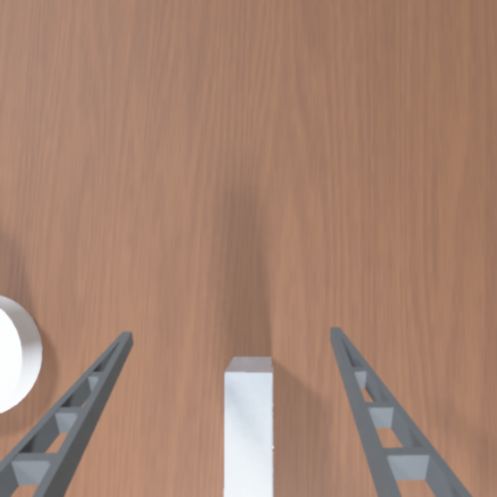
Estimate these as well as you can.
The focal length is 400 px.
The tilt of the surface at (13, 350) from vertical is 90 deg.
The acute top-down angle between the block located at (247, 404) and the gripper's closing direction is 89 deg.
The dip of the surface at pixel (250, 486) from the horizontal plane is 0 deg.
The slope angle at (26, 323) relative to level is 90 deg.
